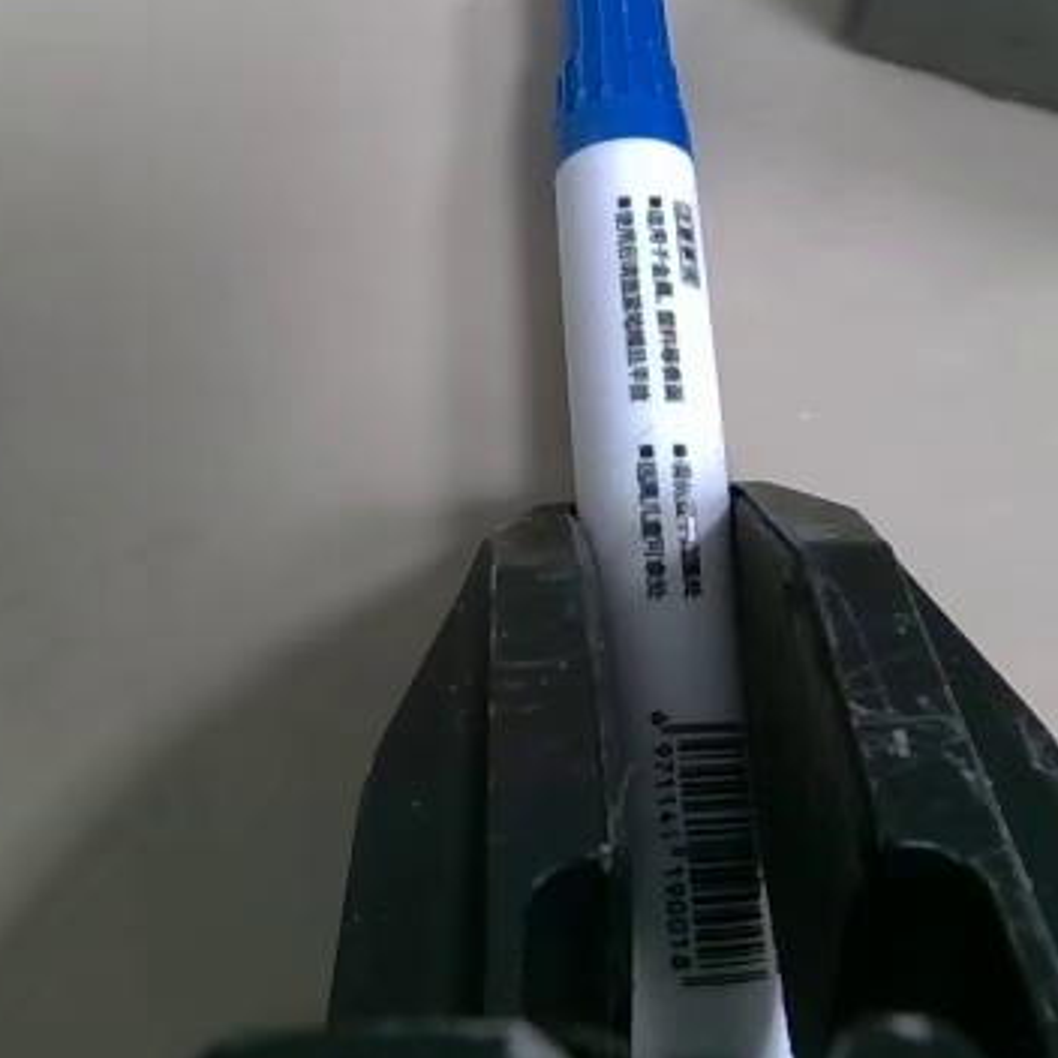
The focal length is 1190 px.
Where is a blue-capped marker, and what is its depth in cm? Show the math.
Pixel: (641, 374)
Edge pixels: (581, 515), (727, 499)
Size in the image = sqrt((727 - 581)^2 + (515 - 499)^2) = 147 px
Actual size: about 1.2 cm
Distance = focal length * actual size / size in the image = 1190 * 1.2 / 147 = 9.7 cm
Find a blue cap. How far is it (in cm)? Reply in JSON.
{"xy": [614, 79], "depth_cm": 10.9}
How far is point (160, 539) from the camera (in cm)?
10.9
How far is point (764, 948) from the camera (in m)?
0.085
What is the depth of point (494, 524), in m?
0.111
